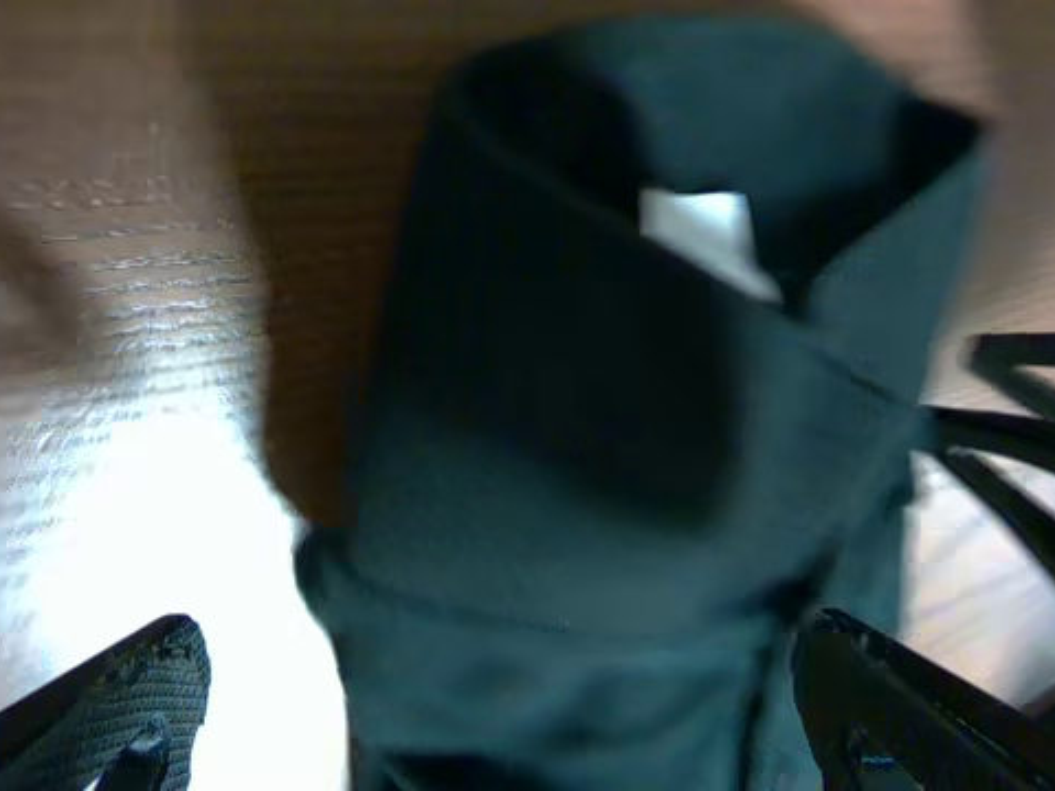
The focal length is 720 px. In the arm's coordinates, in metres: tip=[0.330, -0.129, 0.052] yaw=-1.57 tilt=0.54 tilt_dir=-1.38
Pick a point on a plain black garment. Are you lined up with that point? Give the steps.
Plain black garment: pixel (506, 574)
Going straight down, the gripper lands at: (394, 526)
Error right in the image ~ 0.017 m
Error up in the image ~ -0.010 m
Image right, in the arm's axes = (cos(yaw), sin(yaw)) = (cos(-1.57), sin(-1.57)) = (0.001, -1.000)
Image up, in the arm's axes = (-sin(yaw), cos(yaw)) = (1.000, 0.001)
Move = error right * image right + error up * image up = 0.017 * (0.001, -1.000) + (-0.010) * (1.000, 0.001) = (-0.010, -0.017) m
Target = tip + move = (0.330, -0.129) + (-0.010, -0.017) = (0.320, -0.146) m
Length of the move = sqrt((-0.010)**2 + (-0.017)**2) = 0.01972 m
Lined up (within 0.02 m)? 0.01972 < 0.02, so yes
